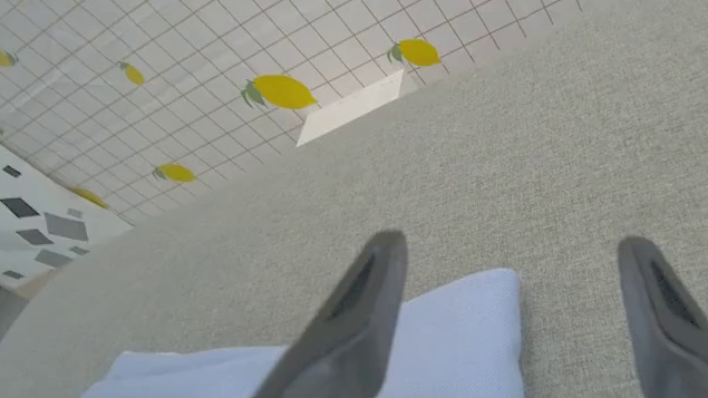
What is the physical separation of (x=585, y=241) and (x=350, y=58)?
81.2 cm

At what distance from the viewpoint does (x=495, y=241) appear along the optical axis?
241 millimetres

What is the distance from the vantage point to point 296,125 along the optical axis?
3.635 feet

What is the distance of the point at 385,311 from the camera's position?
9.3 cm

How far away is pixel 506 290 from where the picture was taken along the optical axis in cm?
20.0

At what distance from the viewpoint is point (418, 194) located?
30.4cm

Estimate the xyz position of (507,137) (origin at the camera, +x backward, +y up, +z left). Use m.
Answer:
(-0.286, 0.033, -0.082)

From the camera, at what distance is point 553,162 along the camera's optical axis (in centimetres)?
25.0

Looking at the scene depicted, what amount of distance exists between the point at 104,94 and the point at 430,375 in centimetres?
108.1

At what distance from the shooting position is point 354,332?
8.4 cm

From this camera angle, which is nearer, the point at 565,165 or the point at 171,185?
the point at 565,165

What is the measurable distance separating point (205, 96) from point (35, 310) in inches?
22.76

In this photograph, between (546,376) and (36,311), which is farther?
(36,311)

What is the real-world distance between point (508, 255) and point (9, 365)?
0.484m

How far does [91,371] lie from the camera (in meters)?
0.416

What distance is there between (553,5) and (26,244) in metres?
1.375

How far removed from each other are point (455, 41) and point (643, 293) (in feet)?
2.874

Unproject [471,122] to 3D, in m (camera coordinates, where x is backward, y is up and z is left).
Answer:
(-0.321, 0.046, -0.069)

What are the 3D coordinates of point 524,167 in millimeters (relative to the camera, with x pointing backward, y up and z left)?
(-260, 15, -83)

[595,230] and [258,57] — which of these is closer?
[595,230]

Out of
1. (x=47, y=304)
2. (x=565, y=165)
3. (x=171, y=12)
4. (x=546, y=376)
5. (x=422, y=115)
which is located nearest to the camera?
(x=546, y=376)

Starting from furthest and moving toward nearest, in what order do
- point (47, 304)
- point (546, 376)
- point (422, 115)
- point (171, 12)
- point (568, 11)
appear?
point (171, 12), point (568, 11), point (47, 304), point (422, 115), point (546, 376)

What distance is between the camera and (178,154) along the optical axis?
1.224m
